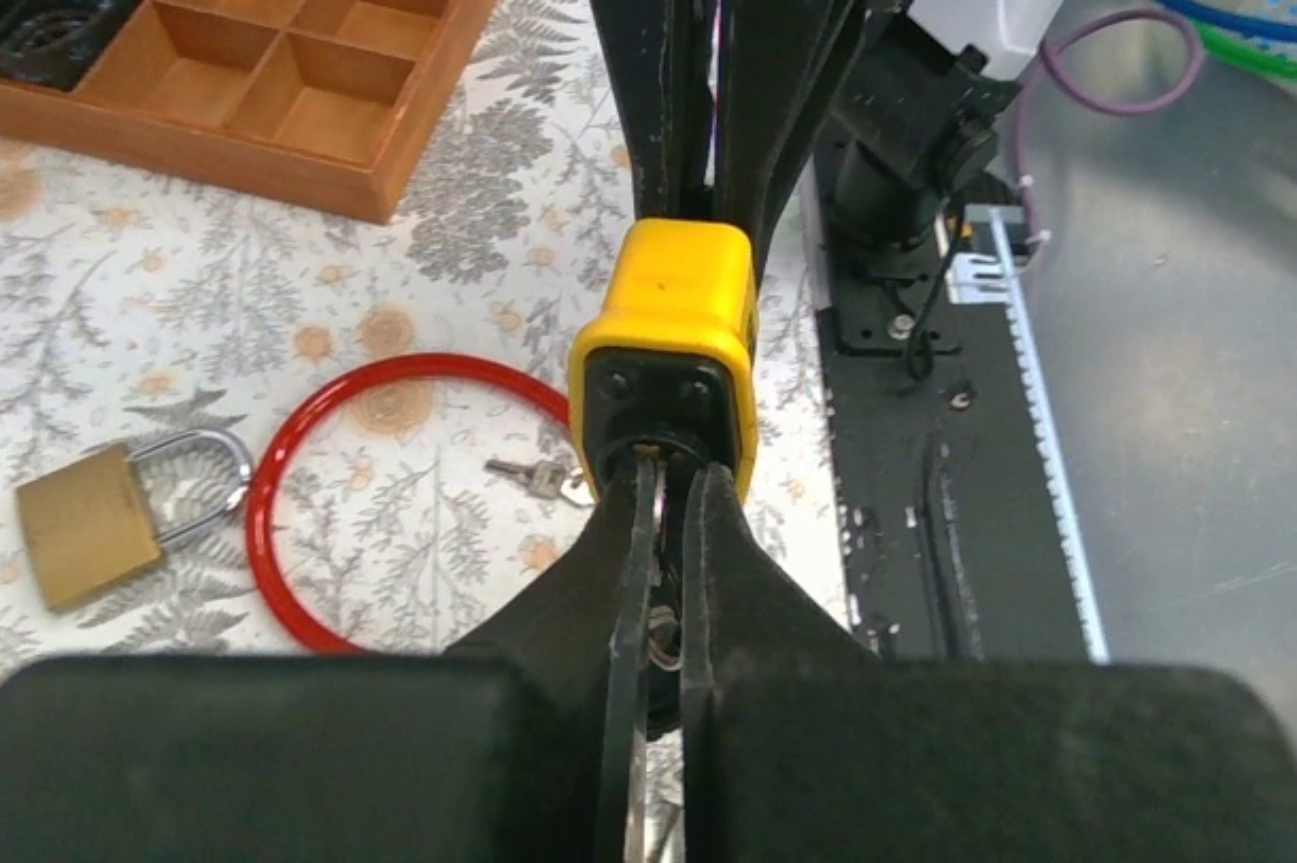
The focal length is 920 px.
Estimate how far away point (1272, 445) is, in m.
0.523
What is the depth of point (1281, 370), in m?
0.549
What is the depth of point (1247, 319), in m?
0.565
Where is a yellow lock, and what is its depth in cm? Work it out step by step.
Position in the image: (677, 319)
Opposite edges: (570, 358), (751, 358)
Size in pixels = 751 - 570 = 181 px
True size: about 2.8 cm
Depth = focal length * true size / size in pixels = 920 * 2.8 / 181 = 14.2 cm
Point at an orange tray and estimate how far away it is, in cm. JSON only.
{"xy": [271, 86], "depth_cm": 53.7}
